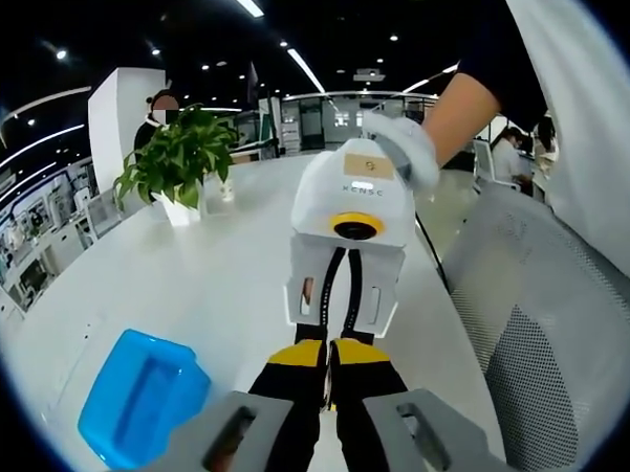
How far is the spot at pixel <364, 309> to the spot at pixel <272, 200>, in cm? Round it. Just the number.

59

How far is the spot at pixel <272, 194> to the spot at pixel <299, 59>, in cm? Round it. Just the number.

414

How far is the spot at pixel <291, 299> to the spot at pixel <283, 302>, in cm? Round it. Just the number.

14

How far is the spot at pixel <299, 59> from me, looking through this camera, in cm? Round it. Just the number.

327

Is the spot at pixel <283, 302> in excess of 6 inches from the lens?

yes

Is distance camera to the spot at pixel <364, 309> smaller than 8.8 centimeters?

no

